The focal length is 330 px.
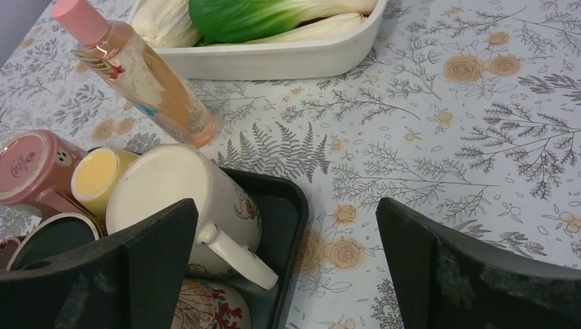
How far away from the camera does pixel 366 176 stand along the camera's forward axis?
1.113 feet

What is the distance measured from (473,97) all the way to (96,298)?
373 millimetres

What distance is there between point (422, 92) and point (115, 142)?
41.9 centimetres

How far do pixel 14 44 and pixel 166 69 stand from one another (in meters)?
0.664

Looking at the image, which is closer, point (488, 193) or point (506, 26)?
point (488, 193)

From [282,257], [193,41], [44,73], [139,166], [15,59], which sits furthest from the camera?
[15,59]

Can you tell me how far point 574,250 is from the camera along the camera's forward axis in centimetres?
26.1

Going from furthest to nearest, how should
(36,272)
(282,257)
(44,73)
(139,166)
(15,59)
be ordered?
(15,59)
(44,73)
(282,257)
(139,166)
(36,272)

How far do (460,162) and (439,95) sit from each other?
0.082m

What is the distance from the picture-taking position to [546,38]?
0.348m

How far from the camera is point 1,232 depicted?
458 millimetres

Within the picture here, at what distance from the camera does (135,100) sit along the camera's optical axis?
32.9 cm

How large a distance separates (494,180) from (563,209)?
55 mm

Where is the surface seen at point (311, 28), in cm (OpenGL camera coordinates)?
(2.5, 16.4, -39.4)

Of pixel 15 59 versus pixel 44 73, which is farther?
pixel 15 59

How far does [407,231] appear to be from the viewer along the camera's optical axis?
0.114m

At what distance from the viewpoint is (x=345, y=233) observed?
1.050ft

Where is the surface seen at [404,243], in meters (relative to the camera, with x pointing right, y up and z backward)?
(0.041, -0.028, -0.116)

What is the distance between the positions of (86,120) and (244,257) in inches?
16.31

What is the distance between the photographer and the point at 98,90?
53.7 centimetres

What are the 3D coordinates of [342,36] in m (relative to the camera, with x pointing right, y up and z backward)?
(0.052, 0.128, -0.325)

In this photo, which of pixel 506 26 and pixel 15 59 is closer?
pixel 506 26

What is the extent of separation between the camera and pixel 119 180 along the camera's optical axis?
285mm
